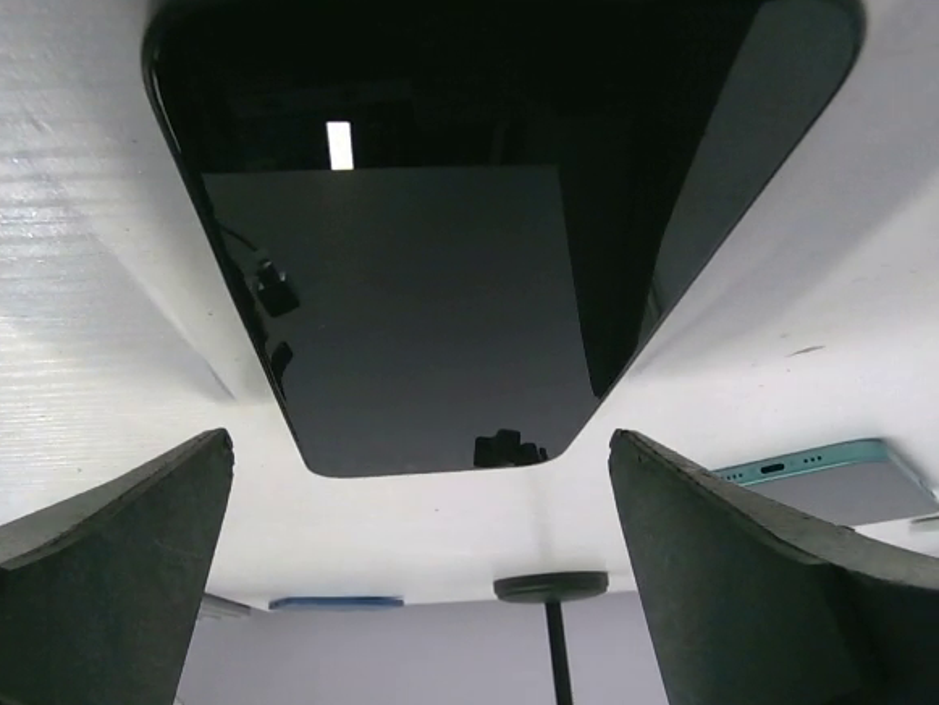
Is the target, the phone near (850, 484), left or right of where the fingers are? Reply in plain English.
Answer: The answer is right.
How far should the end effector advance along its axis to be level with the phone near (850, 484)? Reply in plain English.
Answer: About 3.4 cm, forward only.
